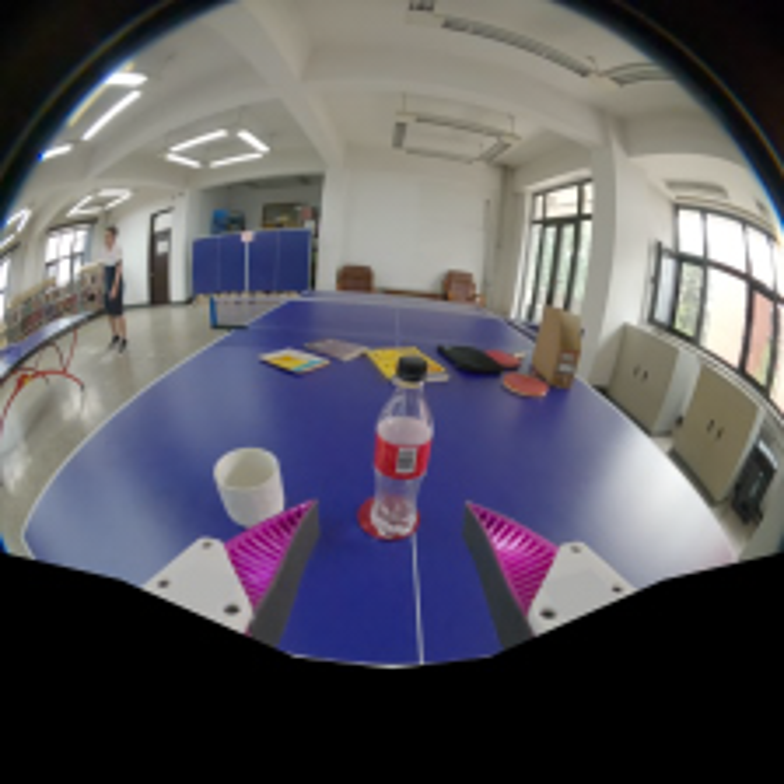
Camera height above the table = 347 mm.
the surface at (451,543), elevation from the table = 0 mm.
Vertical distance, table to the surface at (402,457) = 149 mm.
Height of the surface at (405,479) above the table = 119 mm.
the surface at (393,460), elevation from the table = 143 mm.
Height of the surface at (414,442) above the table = 167 mm.
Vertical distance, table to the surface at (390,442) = 164 mm.
